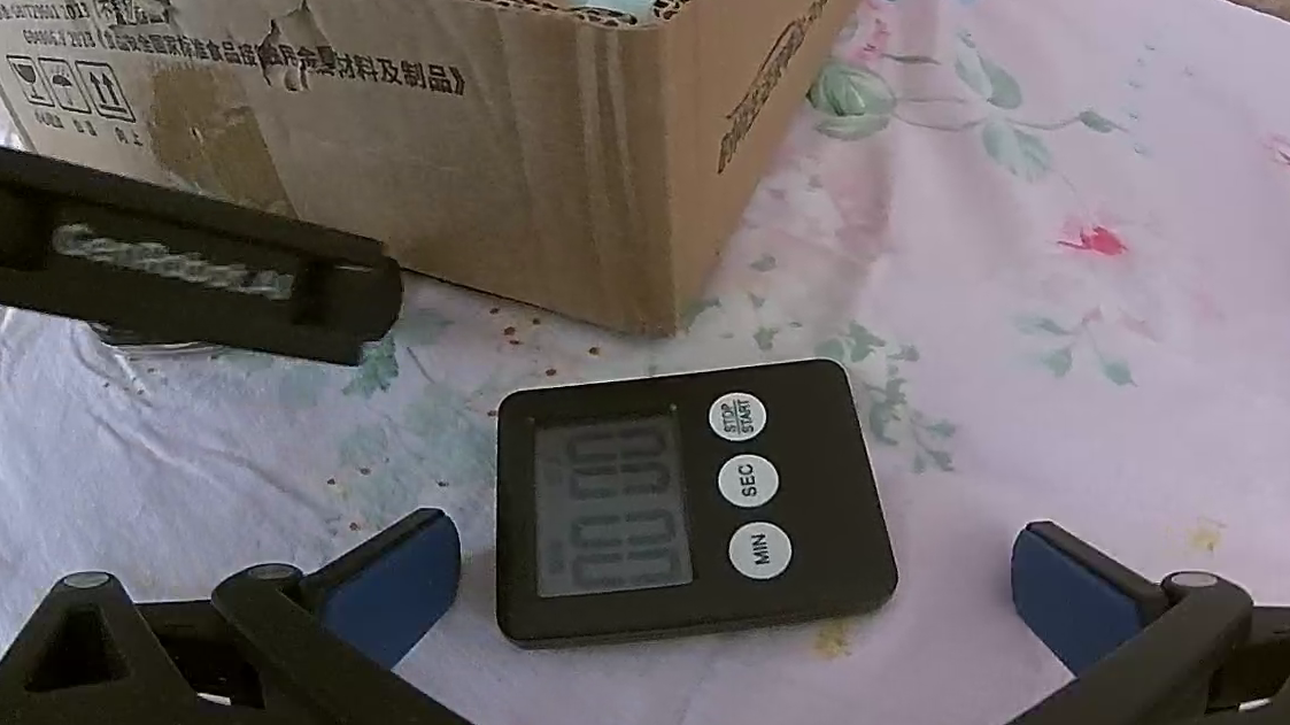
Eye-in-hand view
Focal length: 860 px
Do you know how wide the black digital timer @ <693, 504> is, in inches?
2.7in
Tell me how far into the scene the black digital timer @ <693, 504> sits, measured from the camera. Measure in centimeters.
14.9cm
